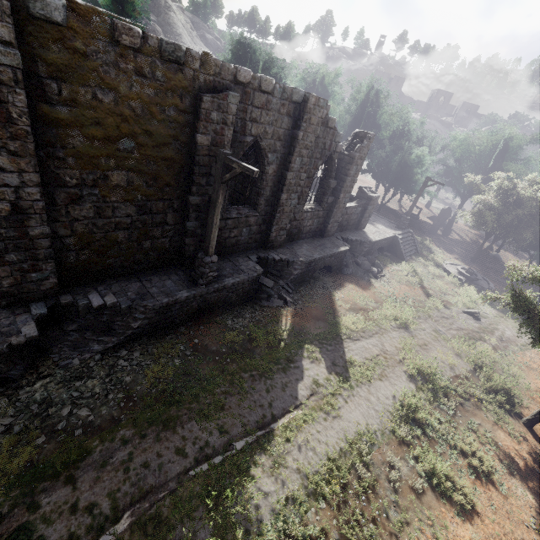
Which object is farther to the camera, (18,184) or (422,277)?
(422,277)

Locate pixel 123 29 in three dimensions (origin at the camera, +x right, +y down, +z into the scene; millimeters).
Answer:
(-3302, -5433, 6090)

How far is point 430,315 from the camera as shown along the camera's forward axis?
1597cm

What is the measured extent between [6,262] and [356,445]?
1053 centimetres

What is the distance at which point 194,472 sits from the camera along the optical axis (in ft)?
20.4

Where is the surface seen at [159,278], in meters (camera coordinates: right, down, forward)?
(-4.04, 0.32, 9.90)

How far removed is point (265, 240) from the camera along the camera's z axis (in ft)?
45.5

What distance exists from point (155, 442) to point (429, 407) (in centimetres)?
940

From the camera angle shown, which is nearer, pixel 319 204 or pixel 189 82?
pixel 189 82

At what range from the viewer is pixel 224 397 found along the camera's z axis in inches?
312

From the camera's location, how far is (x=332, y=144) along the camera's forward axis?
13.6 metres

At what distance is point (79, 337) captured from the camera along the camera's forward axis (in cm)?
815

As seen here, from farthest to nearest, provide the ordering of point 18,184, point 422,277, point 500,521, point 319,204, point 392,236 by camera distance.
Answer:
point 392,236 → point 422,277 → point 319,204 → point 500,521 → point 18,184

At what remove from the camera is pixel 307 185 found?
45.9ft

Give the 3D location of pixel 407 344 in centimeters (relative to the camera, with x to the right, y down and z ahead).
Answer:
(657, 356, 1286)

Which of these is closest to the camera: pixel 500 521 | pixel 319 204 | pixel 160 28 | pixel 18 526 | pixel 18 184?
pixel 18 526

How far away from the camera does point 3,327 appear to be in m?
6.72

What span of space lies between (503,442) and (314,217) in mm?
12710

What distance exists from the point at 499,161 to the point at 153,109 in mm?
42576

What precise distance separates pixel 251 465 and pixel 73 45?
10.3m

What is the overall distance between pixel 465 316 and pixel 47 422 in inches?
814

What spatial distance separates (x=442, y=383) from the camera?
11.0 meters

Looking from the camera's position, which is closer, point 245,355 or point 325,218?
point 245,355
